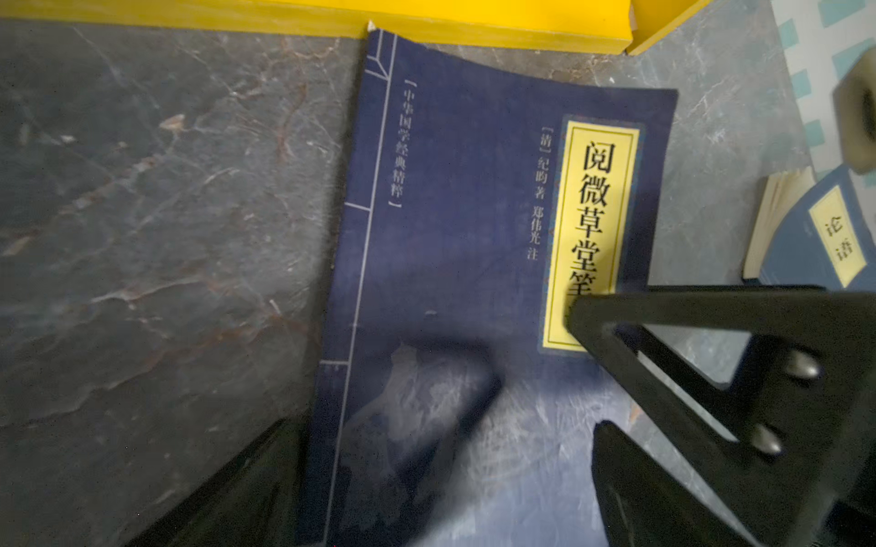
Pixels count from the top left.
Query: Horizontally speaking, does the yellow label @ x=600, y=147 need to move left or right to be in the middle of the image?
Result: Left.
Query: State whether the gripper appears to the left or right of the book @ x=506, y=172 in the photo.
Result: Left.
